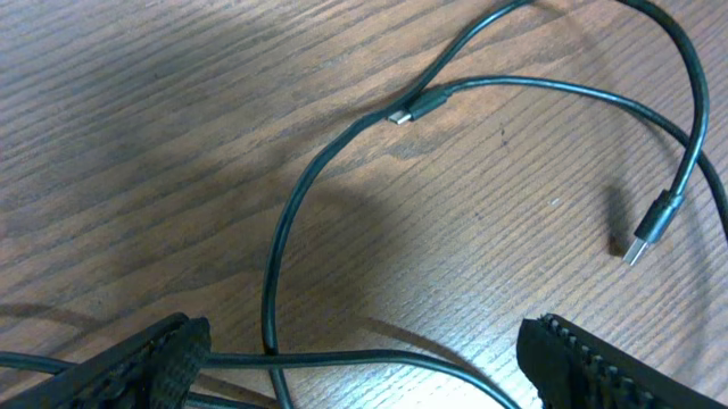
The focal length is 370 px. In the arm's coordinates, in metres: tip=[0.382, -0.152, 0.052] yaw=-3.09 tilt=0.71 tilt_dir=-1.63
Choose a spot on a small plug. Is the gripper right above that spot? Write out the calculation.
Small plug: at (658, 217)
Where the gripper would land: (350, 322)
Gap right in the image ≈ 0.132 m
Gap up in the image ≈ 0.044 m
Image right, in the arm's axes = (cos(yaw), sin(yaw)) = (cos(-3.09), sin(-3.09)) = (-0.999, -0.052)
Image up, in the arm's axes = (-sin(yaw), cos(yaw)) = (0.052, -0.999)
Move = gap right * image right + gap up * image up = 0.132 * (-0.999, -0.052) + 0.044 * (0.052, -0.999) = (-0.130, -0.051) m
Goal = tip + move = (0.382, -0.152) + (-0.130, -0.051) = (0.252, -0.203) m
Length of the move = sqrt((-0.130)^2 + (-0.051)^2) = 0.140 m
Lined up (within 0.02 m)? 0.140 >= 0.02, so no
